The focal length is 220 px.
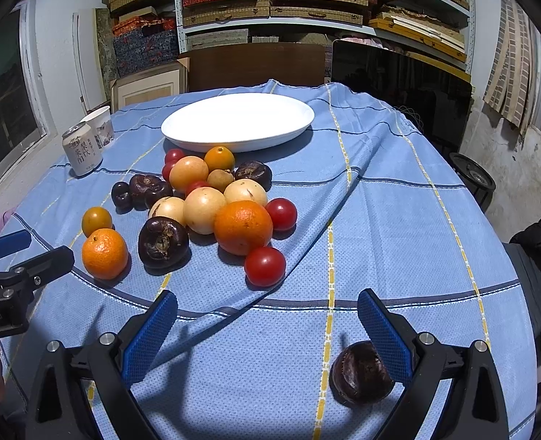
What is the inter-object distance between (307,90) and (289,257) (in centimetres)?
56.4

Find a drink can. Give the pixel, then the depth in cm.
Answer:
(82, 154), 27.6 cm

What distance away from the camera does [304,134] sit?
352 millimetres

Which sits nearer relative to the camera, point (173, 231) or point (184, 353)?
point (184, 353)

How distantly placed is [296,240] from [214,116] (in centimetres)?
33.9

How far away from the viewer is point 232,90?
1.894 ft

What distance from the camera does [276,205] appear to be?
0.192 meters

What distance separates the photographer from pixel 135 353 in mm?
59

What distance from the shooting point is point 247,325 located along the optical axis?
0.475ft

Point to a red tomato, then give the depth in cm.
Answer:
[264,266], 15.3 cm

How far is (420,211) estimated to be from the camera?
0.221 metres

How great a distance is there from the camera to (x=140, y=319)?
7.5 cm

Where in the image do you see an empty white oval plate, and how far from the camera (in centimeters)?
(237, 120), 38.7 centimeters

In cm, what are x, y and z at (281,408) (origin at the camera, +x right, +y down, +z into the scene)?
(0.7, 11.6, 10.2)

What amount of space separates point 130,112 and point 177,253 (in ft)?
2.082

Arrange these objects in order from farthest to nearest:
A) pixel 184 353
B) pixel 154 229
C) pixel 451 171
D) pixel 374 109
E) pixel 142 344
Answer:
1. pixel 374 109
2. pixel 451 171
3. pixel 154 229
4. pixel 184 353
5. pixel 142 344

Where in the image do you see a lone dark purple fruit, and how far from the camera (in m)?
[361,375], 0.099 m

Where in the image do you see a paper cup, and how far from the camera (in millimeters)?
(101, 124), 326 millimeters

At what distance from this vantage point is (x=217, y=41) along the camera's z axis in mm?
1033

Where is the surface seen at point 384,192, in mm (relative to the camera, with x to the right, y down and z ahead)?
(137, -34, 244)

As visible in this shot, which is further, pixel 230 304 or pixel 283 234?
pixel 283 234

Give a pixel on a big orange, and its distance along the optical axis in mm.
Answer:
[104, 253], 147 mm

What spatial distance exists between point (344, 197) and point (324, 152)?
0.100m
